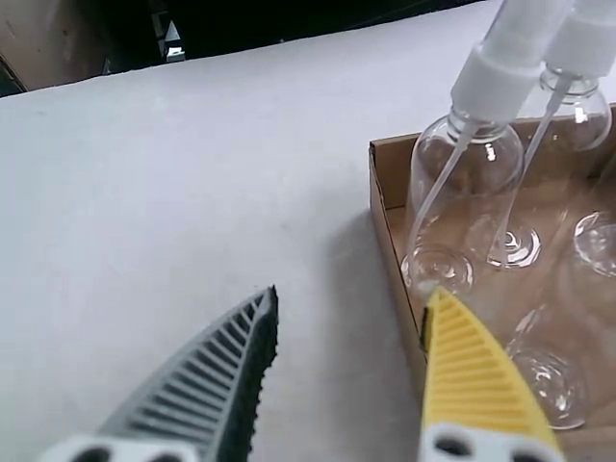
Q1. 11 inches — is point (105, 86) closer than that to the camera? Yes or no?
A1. No.

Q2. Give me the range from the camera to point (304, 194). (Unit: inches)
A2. 11.1 inches.

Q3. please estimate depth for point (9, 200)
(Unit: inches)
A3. 12.1 inches.

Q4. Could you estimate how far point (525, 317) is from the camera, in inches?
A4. 8.5 inches.

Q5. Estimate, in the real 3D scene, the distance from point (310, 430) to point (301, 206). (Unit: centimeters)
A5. 13.5 centimeters.

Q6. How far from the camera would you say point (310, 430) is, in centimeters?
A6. 19.0 centimeters.

